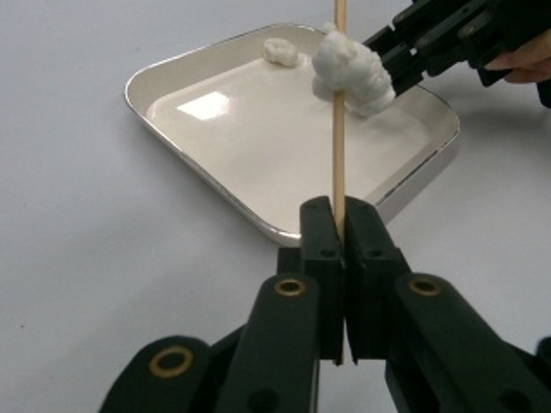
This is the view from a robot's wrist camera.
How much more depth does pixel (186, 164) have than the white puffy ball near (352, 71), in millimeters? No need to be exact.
around 83 millimetres

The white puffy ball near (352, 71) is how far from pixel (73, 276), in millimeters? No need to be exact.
around 130 millimetres

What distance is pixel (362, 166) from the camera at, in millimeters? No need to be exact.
around 205 millimetres

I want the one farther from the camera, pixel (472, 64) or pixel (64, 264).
pixel (472, 64)

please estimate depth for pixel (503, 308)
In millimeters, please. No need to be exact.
around 157 millimetres

